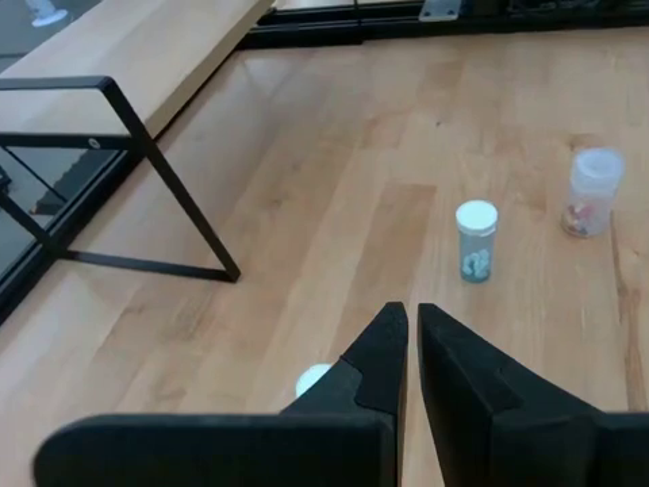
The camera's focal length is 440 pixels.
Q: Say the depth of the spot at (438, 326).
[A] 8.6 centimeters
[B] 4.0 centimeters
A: A
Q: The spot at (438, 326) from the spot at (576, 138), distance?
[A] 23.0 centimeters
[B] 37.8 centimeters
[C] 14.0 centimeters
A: B
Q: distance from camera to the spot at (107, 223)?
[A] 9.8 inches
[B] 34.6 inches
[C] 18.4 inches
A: C
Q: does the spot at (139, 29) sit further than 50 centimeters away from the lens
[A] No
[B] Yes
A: A
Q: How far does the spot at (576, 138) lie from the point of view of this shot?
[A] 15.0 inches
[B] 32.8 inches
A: A
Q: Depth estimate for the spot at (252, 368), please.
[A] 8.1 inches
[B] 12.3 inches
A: B
